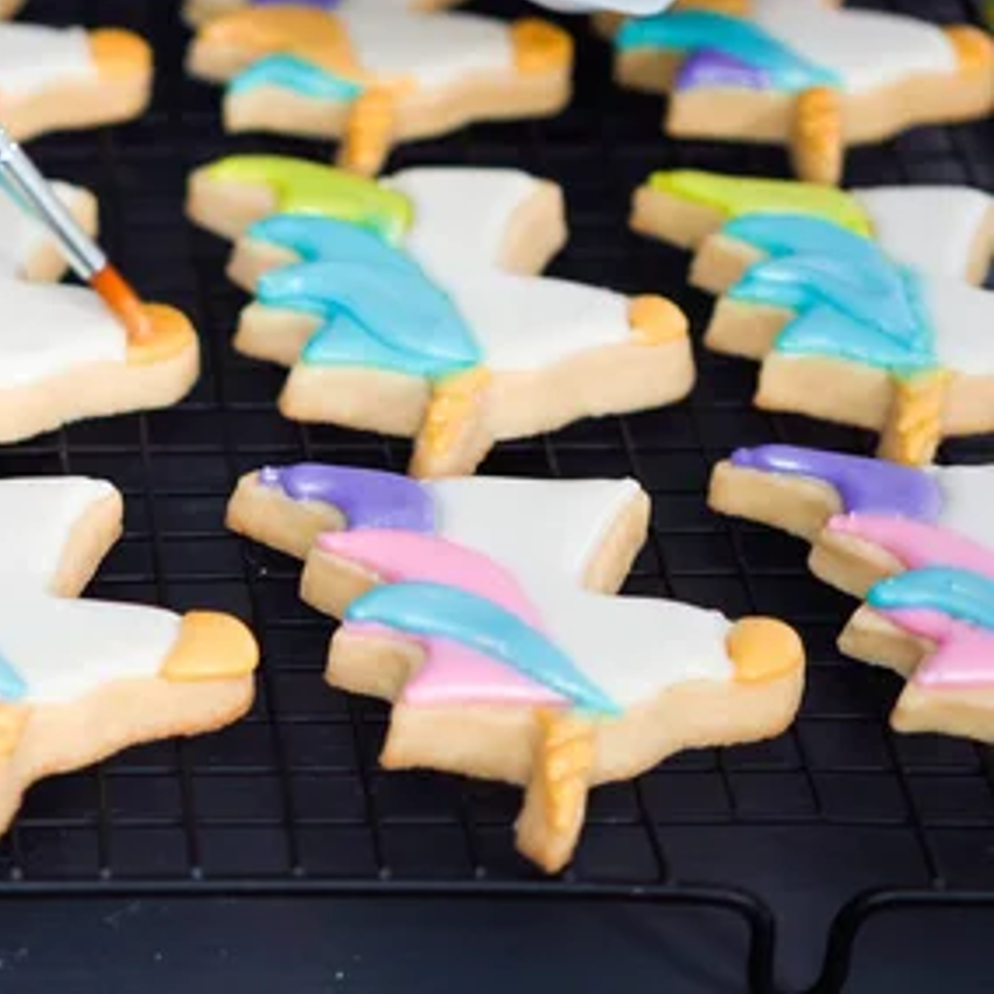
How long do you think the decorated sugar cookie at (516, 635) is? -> Approximately 94mm.
